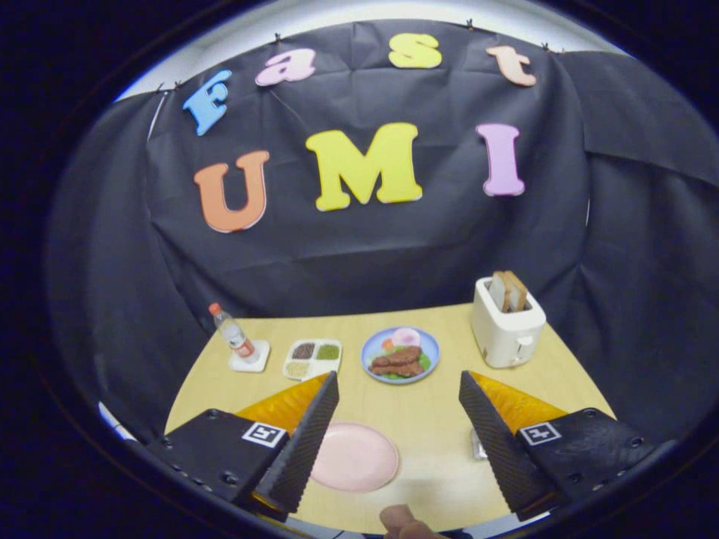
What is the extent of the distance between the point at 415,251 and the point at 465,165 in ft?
1.268

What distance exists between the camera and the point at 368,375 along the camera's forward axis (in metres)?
0.552

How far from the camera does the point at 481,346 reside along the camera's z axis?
54.0 centimetres

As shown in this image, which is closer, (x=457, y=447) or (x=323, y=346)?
(x=457, y=447)

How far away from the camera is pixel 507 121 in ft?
1.848

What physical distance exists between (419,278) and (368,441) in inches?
25.61

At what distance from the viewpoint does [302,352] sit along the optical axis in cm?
63.8

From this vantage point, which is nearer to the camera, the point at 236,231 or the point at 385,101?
the point at 385,101

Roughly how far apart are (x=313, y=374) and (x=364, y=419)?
0.189m

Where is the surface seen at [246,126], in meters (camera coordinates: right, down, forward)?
(-0.435, -0.571, 0.629)

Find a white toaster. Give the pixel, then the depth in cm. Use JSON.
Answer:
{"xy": [507, 329], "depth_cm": 40.6}

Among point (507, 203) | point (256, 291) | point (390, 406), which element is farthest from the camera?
point (256, 291)

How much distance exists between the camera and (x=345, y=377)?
55.5cm

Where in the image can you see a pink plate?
(360, 457)

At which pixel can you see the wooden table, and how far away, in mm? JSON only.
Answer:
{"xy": [428, 418], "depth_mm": 400}

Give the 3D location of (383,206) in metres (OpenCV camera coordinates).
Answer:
(0.073, -0.233, 0.758)

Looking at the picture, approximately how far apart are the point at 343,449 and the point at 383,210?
2.511 feet

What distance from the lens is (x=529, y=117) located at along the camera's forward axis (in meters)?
0.526

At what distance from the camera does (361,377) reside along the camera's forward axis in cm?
54.7

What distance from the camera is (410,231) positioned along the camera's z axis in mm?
789

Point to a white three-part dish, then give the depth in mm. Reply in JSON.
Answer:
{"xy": [312, 358], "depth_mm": 610}

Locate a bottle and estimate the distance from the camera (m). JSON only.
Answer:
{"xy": [232, 331], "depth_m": 0.562}
